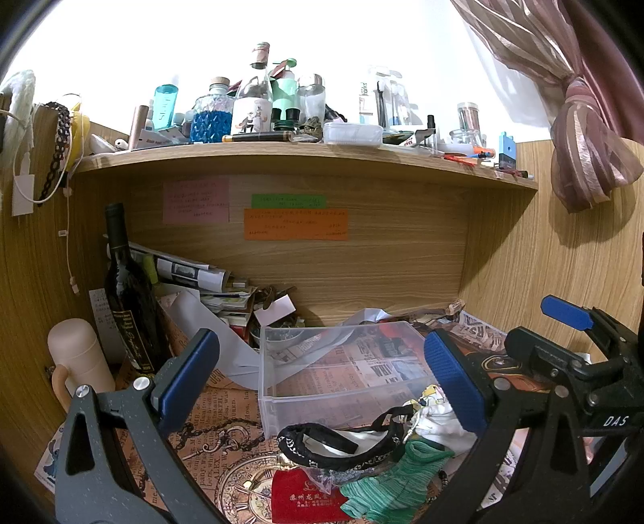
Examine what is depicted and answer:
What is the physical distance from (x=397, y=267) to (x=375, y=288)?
7.0 cm

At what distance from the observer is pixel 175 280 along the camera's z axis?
0.339 meters

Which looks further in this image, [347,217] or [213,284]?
[347,217]

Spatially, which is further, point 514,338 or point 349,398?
point 349,398

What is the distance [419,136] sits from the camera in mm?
252

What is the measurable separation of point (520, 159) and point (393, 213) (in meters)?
0.311

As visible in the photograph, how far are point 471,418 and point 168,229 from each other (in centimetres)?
53.6

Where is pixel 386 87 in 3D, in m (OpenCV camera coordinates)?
(0.128, -0.346, 0.395)

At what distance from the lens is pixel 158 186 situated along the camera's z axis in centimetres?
40.8

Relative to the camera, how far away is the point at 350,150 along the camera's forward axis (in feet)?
0.835

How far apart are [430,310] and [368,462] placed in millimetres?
473

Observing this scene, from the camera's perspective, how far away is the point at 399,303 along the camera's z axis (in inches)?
22.26

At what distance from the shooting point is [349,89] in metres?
0.428

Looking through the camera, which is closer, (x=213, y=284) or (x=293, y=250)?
(x=213, y=284)

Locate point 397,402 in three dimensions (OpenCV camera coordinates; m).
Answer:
(0.097, 0.183, 0.272)

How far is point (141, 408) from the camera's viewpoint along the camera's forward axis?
5.1cm

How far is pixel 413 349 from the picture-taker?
1.270ft

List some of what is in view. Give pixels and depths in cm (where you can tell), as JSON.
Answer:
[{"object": "dark wine bottle", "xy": [129, 298], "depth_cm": 23.9}, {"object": "green knitted cloth", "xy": [387, 484]}, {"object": "beige flask", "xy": [77, 363]}, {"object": "clear plastic bin", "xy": [342, 371]}, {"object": "crowded shelf", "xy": [306, 157], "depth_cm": 26.8}, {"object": "red pouch", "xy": [302, 496]}]
